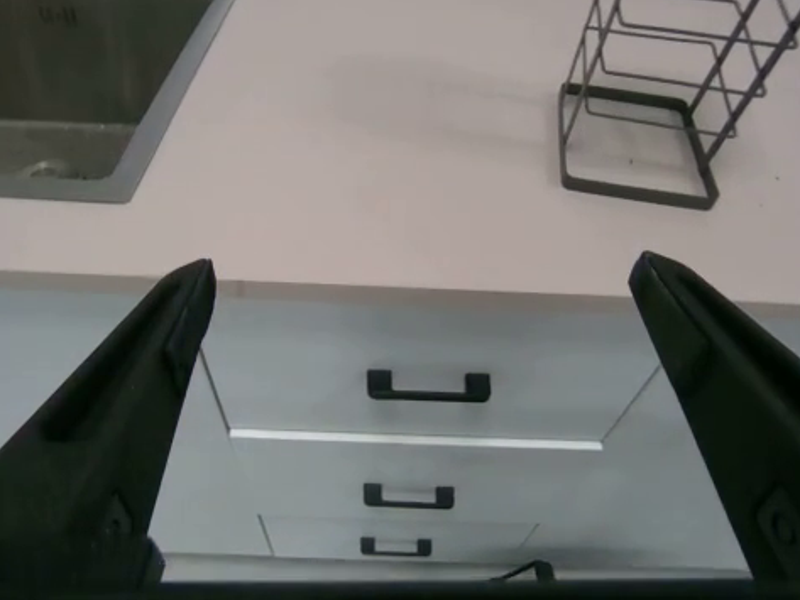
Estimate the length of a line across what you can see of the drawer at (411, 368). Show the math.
Real size: about 35.1 cm
Opposite edges: (209, 363), (647, 375)
Size in the image = sqrt((647 - 209)^2 + (375 - 363)^2) = 438 px
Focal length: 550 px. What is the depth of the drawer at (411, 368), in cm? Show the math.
Depth = focal length * real size / size in the image = 550 * 35.1 / 438 = 44.1 cm
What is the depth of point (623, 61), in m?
0.582
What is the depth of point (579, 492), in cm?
64.5
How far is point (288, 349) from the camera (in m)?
0.419
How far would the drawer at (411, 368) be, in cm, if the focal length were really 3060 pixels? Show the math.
Depth = focal length * real size / size in the image = 3060 * 35.1 / 438 = 245.2 cm
